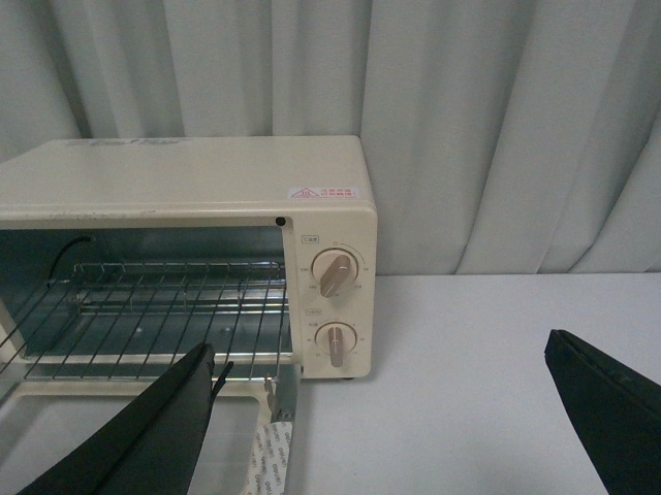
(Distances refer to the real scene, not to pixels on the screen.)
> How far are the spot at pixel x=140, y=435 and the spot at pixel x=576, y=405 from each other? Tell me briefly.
Close to 0.089 m.
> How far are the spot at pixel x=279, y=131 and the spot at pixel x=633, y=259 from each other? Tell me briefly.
Close to 0.524 m.
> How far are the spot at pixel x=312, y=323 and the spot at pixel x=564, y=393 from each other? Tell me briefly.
Close to 0.275 m.
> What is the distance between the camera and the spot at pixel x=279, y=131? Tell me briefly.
Roughly 0.466 m.
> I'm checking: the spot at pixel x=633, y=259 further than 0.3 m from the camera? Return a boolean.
True
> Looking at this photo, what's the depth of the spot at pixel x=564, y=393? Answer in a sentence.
The depth is 0.094 m.
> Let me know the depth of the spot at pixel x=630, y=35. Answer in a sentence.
The depth is 0.408 m.
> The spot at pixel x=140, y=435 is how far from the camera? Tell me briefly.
Estimated at 0.069 m.
